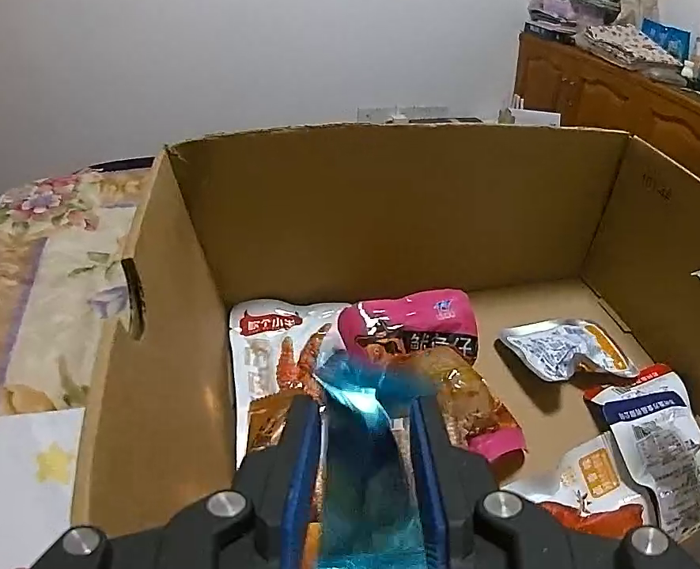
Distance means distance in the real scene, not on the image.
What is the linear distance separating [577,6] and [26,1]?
2130mm

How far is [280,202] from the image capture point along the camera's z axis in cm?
26.6

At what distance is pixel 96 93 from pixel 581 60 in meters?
1.860

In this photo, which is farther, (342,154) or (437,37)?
(437,37)

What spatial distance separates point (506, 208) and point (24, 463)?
329 mm

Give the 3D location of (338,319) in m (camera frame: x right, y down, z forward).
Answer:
(-0.006, 0.019, 0.264)

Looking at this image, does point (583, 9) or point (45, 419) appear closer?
point (45, 419)

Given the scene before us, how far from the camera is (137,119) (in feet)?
5.568

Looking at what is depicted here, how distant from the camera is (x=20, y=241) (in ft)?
2.615

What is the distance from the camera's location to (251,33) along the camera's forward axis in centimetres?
163.6

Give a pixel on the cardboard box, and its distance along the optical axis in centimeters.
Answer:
[374,206], 27.9 centimeters

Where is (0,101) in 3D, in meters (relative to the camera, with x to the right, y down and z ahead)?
(-1.381, -0.714, 1.446)

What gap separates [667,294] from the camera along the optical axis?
0.264 m

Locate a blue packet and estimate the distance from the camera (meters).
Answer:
[370,475], 0.110 meters

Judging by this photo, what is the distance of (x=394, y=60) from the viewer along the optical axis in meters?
1.853

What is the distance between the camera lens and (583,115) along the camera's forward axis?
1.637m

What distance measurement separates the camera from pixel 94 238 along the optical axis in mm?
865

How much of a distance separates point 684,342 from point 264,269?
0.874 feet

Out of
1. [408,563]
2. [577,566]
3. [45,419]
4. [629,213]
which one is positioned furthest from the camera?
[629,213]
